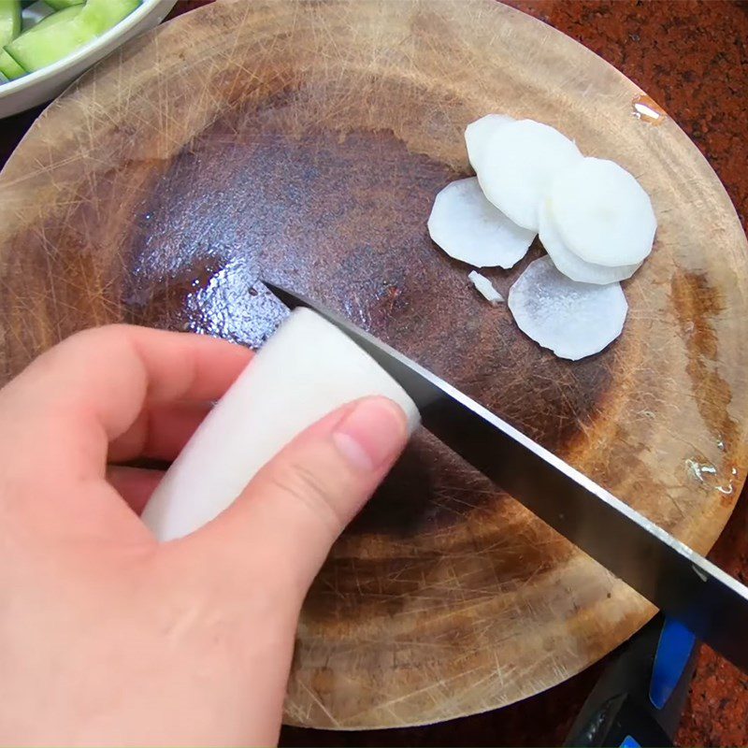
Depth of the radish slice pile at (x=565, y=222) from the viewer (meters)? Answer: about 0.352 meters
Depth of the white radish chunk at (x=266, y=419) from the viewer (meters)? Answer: about 0.283 meters
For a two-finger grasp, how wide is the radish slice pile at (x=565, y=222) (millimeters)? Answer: about 61 millimeters
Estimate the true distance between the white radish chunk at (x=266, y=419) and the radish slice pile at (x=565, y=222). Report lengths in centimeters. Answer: about 12.6 centimeters
